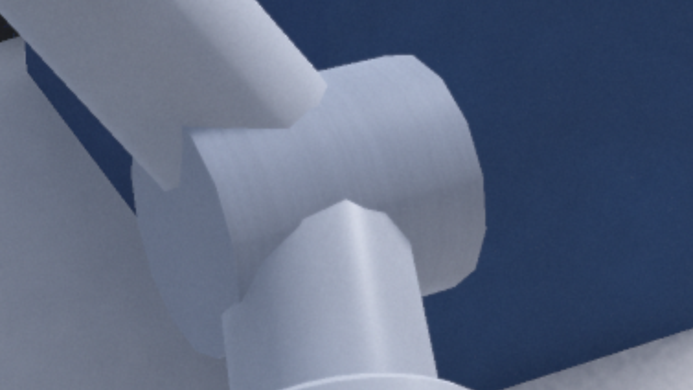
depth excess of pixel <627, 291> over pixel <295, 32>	4 inches
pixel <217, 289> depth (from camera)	14 inches
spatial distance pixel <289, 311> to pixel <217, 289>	1 inch
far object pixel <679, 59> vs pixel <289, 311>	pixel <679, 59>
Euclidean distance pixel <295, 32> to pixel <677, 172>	6 inches
